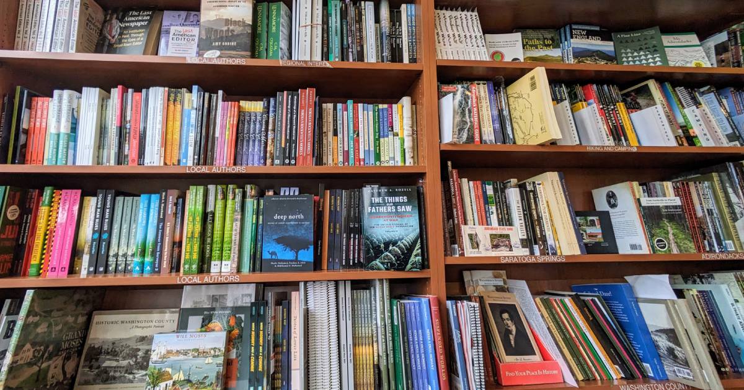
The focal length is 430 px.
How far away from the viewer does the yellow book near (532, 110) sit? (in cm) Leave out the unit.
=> 121.3
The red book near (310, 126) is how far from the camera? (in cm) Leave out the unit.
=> 117.2
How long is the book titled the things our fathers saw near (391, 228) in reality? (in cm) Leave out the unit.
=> 22.0
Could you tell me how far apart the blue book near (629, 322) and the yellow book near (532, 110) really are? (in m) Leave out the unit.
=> 0.636
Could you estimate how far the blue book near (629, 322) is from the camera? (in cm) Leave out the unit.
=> 117.6
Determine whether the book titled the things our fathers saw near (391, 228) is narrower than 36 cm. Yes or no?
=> yes
